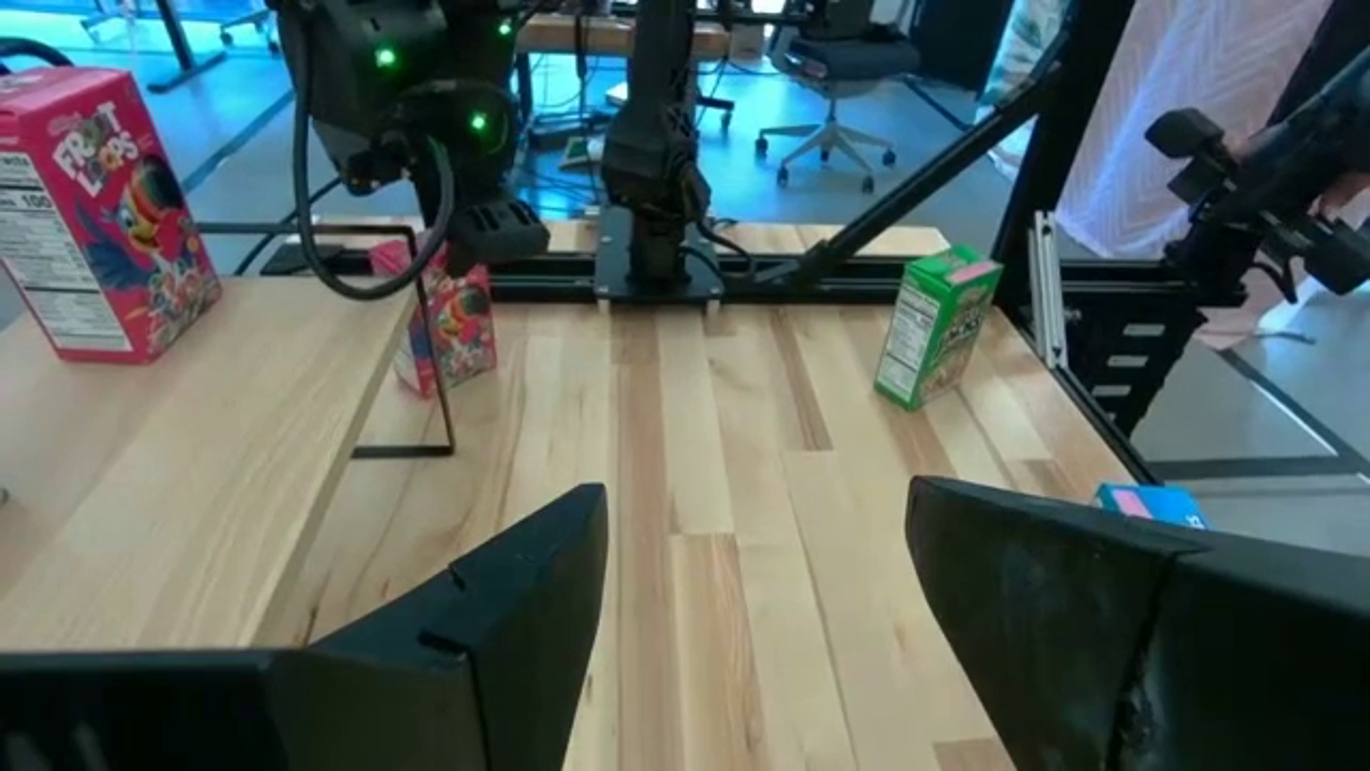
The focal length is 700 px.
The green cereal box located at (953, 277): which way does the blue box located at (1163, 504) have to move to get there, right or left?
[A] left [B] right

A

To get the green cereal box located at (953, 277) to the blue box located at (1163, 504), which way does it have to go in the frame: down or up?
[A] down [B] up

A

Is the green cereal box located at (953, 277) supposed to come closer to the camera or go farther from the camera to get to the blue box located at (1163, 504)?
[A] closer [B] farther

A

